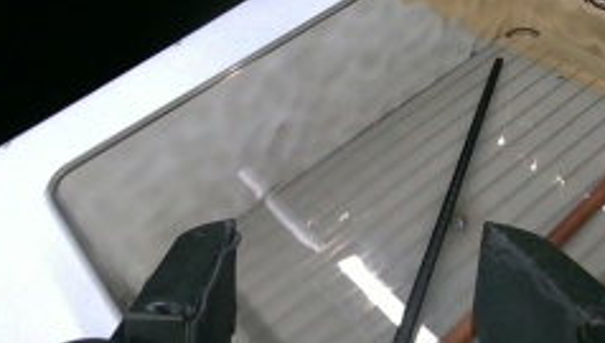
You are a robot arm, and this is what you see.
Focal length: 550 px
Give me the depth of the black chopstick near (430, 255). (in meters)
About 0.232 m.

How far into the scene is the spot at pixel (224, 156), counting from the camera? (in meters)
That's 0.242 m.

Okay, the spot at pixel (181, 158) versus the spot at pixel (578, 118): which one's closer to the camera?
Closer: the spot at pixel (181, 158)

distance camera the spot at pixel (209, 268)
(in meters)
Approximately 0.082 m.

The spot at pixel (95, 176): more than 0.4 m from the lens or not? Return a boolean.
false

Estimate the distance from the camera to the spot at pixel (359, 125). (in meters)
Looks like 0.284 m.

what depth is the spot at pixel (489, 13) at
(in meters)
Approximately 0.306 m.

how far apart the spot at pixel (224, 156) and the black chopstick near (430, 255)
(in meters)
The distance is about 0.098 m.

